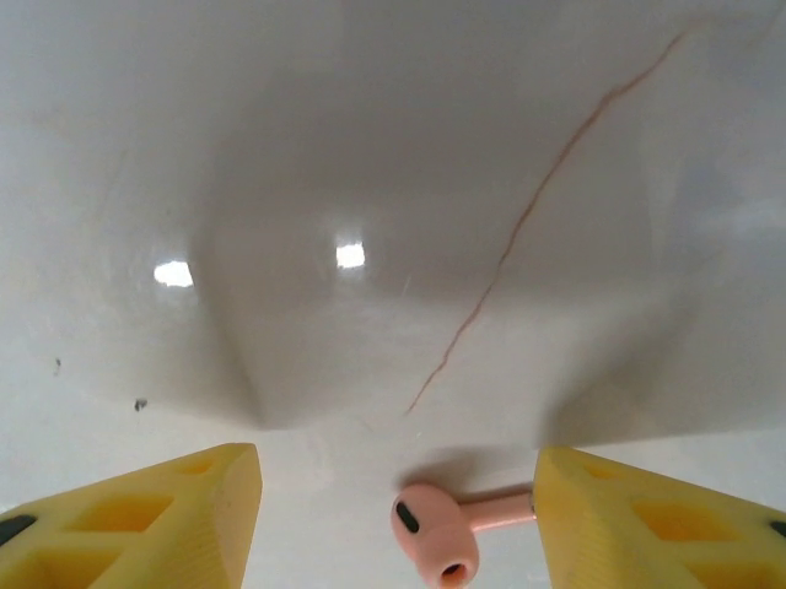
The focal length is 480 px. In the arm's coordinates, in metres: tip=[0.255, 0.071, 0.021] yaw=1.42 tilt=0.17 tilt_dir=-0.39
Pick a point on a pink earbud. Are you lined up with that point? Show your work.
Pink earbud: at (435, 528)
Spot straight below the gripper: (398, 441)
Error right in the picture ~ 0.008 m
Error up in the picture ~ -0.013 m
Picture right, in the arm's axes = (cos(yaw), sin(yaw)) = (cos(1.42), sin(1.42)) = (0.150, 0.989)
Picture up, in the arm's axes = (-sin(yaw), cos(yaw)) = (-0.989, 0.150)
Move = error right * picture right + error up * picture up = 0.008 * (0.150, 0.989) + (-0.013) * (-0.989, 0.150) = (0.014, 0.006) m
Goal = tip + move = (0.255, 0.071) + (0.014, 0.006) = (0.269, 0.077) m
Distance to move = sqrt(0.014**2 + 0.006**2) = 0.015 m
Lined up (within 0.02 m)? 0.015 < 0.02, so yes
